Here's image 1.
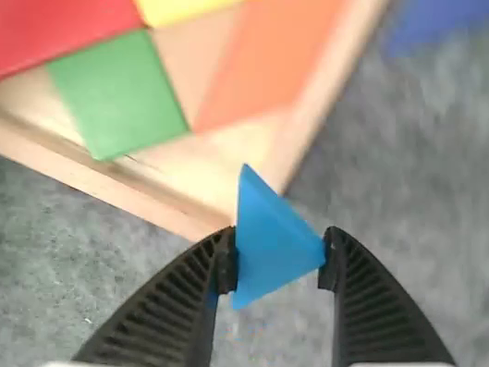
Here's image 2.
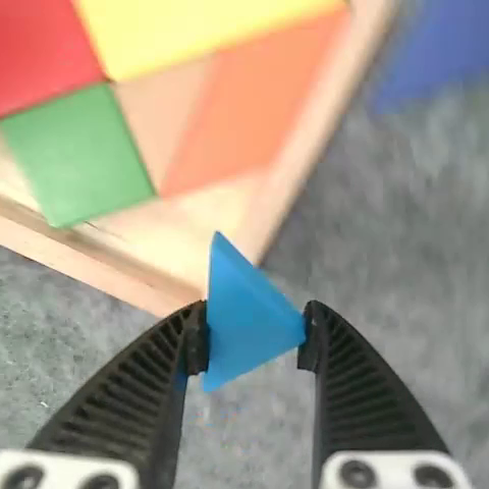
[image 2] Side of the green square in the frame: left.
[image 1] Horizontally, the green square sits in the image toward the left.
